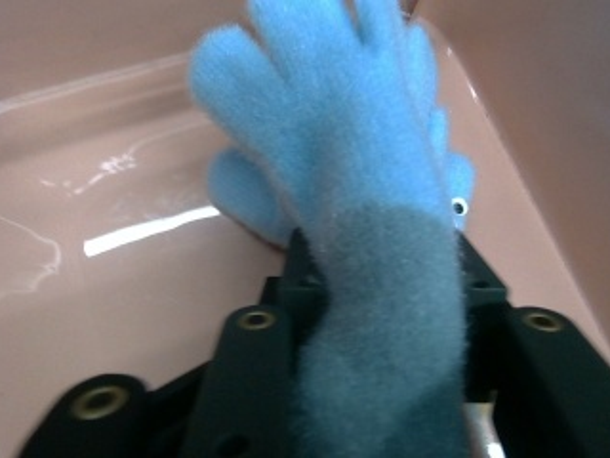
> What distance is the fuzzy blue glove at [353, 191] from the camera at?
80 mm.
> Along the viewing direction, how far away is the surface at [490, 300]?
76 mm.
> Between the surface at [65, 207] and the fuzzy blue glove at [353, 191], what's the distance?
98 mm.
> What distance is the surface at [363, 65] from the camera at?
88 mm.
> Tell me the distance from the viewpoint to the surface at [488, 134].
148 mm.
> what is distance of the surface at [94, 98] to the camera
140 mm.
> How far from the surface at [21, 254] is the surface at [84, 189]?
26 mm.
